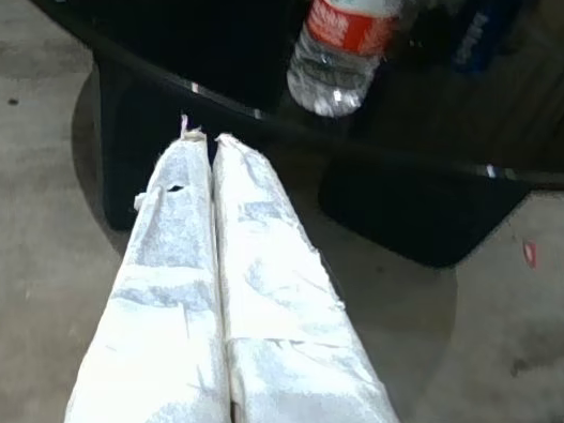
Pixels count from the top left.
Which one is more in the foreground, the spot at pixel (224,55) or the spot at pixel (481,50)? the spot at pixel (224,55)
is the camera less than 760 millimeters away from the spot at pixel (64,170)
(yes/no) no
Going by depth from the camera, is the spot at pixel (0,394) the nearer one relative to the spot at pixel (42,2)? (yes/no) no
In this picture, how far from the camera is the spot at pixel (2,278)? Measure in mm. 894 millimeters
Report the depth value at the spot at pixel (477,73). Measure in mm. 732 millimeters
